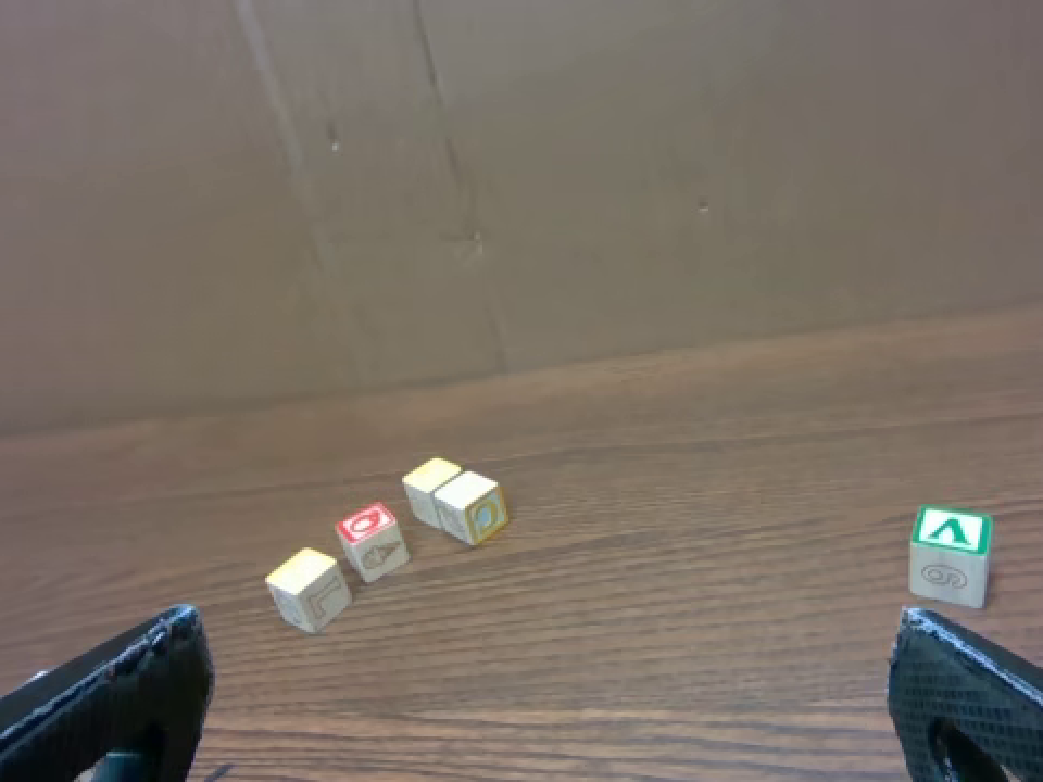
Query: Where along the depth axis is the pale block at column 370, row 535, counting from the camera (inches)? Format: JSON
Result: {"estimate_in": 16.1}
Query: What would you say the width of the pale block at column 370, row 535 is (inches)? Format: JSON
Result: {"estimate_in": 1.3}
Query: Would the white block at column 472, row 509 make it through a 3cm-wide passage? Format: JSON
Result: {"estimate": false}
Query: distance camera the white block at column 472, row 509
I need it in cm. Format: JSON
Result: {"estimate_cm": 42.0}
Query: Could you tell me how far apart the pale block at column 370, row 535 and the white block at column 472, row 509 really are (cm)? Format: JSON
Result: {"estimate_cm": 6.1}
